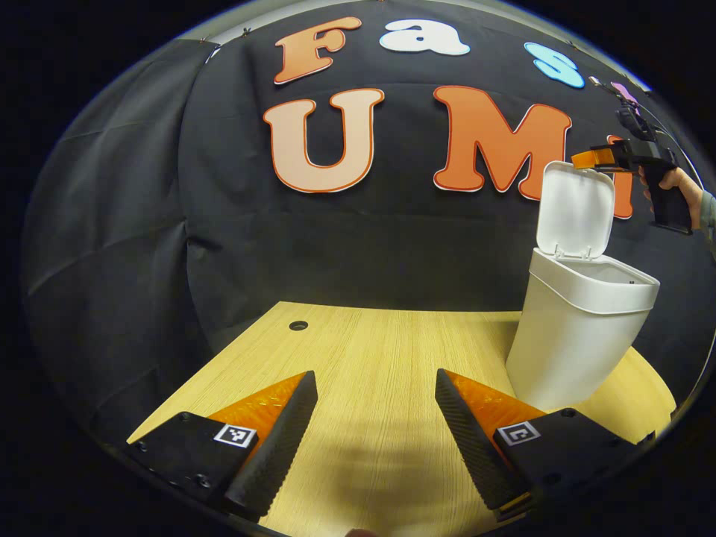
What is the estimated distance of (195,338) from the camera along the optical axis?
51.0cm

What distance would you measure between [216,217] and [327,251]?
1.011 feet

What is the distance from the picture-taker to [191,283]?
1.658ft

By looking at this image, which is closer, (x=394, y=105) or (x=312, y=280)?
(x=394, y=105)

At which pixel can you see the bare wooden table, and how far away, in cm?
(376, 358), 49.0 cm

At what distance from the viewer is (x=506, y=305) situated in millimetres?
593

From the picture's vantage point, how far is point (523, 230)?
0.484 m

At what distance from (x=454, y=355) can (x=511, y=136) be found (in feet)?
1.958

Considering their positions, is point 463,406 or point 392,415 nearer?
point 463,406

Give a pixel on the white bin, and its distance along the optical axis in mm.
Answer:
[573, 335], 212 mm

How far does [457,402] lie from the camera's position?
93 millimetres

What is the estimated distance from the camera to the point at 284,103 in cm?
42.3

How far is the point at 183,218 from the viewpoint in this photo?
464 millimetres

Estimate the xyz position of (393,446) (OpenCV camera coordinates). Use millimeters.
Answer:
(47, 310, 266)

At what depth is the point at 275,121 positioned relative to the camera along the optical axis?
444mm

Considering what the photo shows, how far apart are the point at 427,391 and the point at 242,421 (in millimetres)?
405

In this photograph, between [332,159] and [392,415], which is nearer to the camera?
[392,415]

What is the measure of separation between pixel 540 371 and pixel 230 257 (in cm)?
73.7

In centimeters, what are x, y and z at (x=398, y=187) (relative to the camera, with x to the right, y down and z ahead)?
(8.7, -20.3, 49.2)
